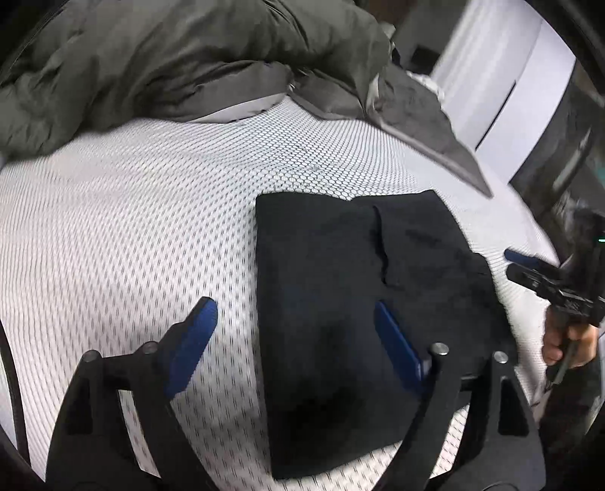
### Say which is nearer to the lens: the spot at x=402, y=192 or the point at x=340, y=302.
point at x=340, y=302

### Of the crumpled grey-green duvet at x=170, y=68 and the spot at x=362, y=155, which lies nearer to the camera?
crumpled grey-green duvet at x=170, y=68

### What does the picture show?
A folded dark garment lies on a white patterned mattress with a crumpled grey-green cover behind it, while gripper fingers reach in from the bottom and a hand holds another gripper at the right.

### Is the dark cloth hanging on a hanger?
No, it's lying flat.

